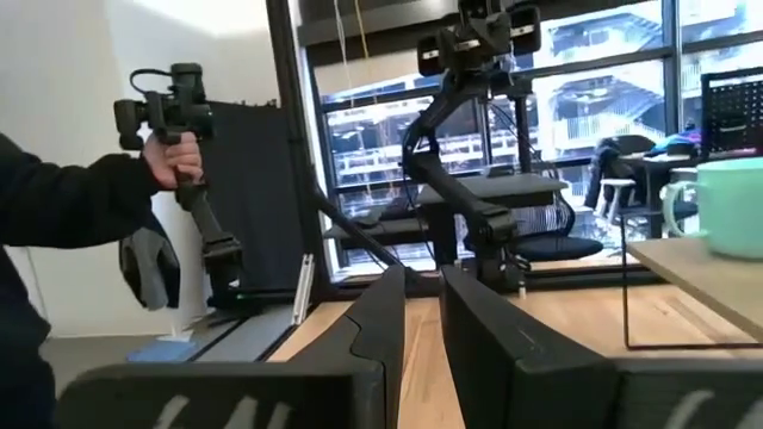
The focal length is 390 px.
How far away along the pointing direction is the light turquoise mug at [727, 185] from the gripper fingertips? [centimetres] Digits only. 26.7
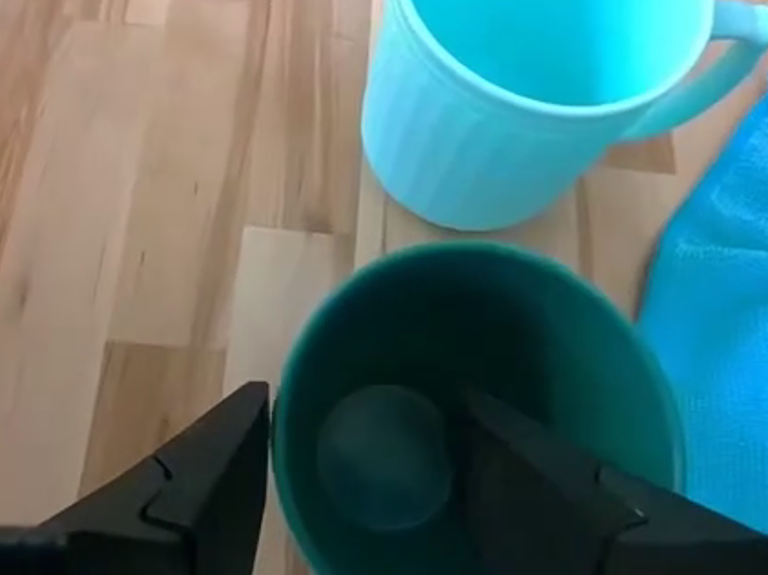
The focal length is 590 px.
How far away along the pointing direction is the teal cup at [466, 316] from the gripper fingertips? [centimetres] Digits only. 3.0
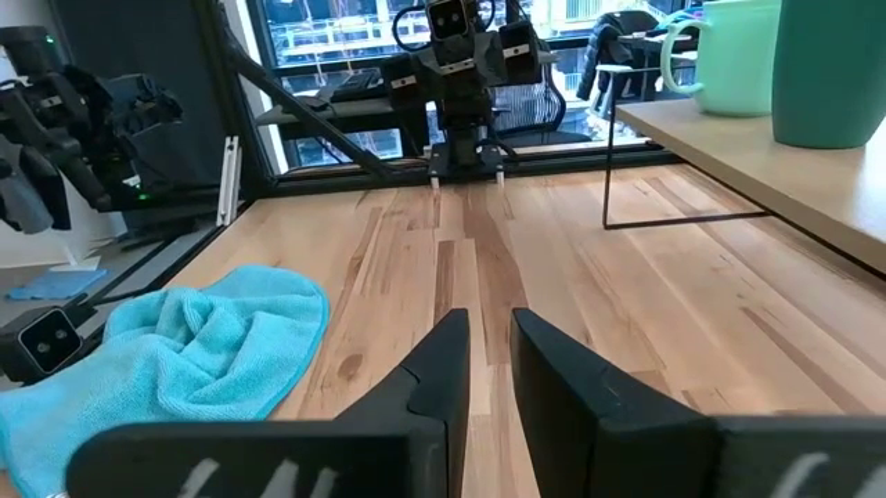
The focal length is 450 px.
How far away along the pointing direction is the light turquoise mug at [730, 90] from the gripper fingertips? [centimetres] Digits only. 32.0
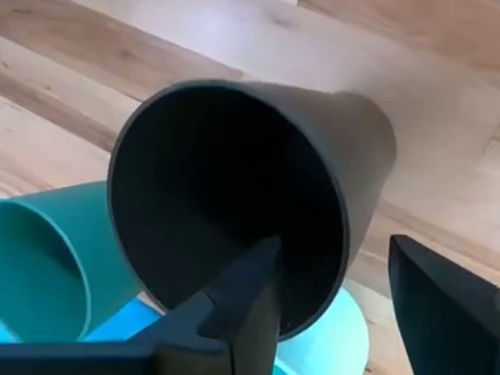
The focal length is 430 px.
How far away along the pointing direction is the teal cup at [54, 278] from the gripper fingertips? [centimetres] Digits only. 11.4
